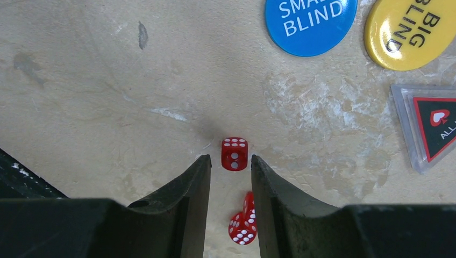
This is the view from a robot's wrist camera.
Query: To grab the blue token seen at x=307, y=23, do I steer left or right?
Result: Right.
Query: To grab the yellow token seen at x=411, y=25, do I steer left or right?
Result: Right.
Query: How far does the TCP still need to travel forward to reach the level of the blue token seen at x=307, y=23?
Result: ~5.0 cm.
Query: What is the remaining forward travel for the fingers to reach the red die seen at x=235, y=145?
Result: ~1.5 cm.
